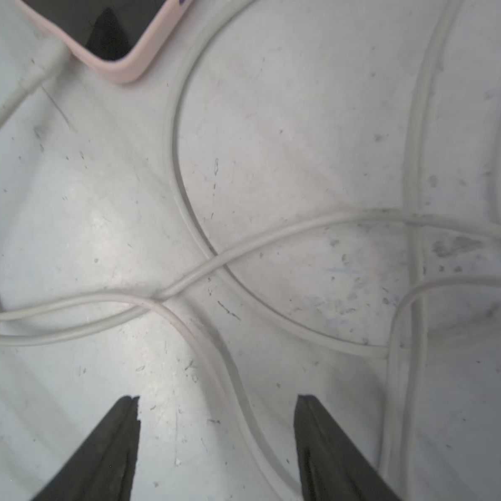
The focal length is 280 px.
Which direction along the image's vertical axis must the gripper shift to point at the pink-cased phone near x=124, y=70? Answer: Go up.
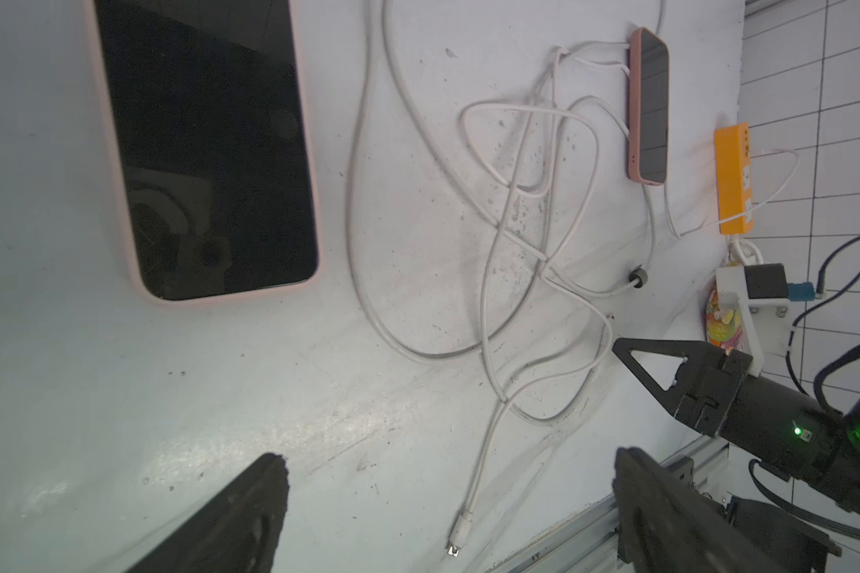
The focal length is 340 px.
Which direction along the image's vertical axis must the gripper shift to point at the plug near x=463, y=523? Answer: Go down.
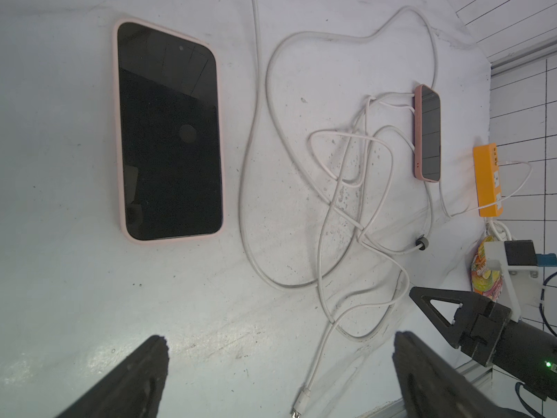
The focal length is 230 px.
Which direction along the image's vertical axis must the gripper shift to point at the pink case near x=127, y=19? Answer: Go up.
